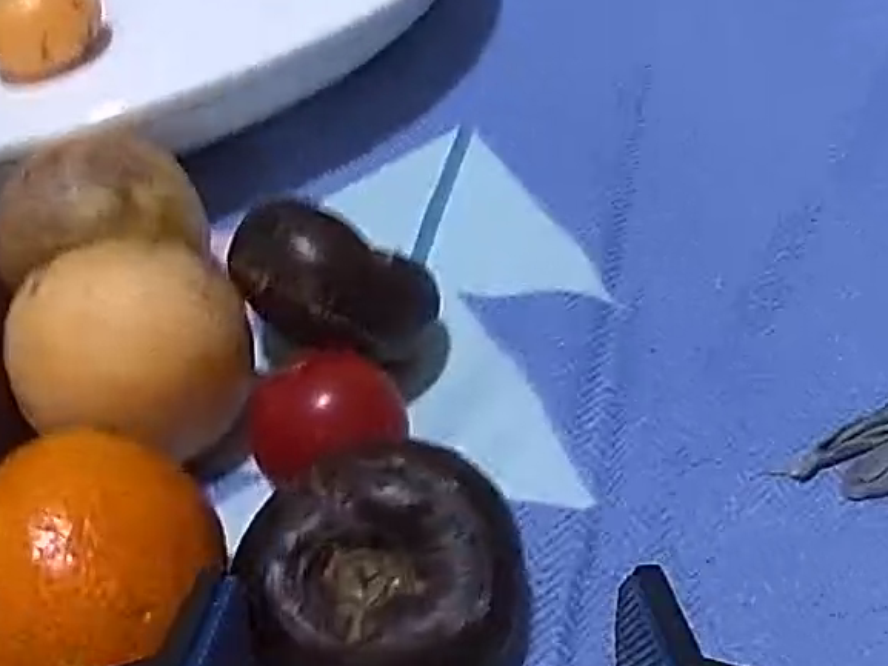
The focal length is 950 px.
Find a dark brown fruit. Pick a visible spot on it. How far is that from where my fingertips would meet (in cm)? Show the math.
Where the fingertips would meet: at (443, 612), depth ≈ 12.9 cm
Dark brown fruit: at (296, 263), depth ≈ 16.4 cm
Forward = object depth - fingertip depth = 16.4 - 12.9 = 3.5 cm
Right of the fingertips ≈ -2.5 cm
Down from the fingertips ≈ -5.2 cm
Straight-line distance = √(forward² + right² + down²) = √(3.5² + (-2.5)² + (-5.2)²) = 6.7 cm
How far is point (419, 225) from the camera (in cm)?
21.9
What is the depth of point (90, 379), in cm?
15.1
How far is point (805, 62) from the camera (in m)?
0.26
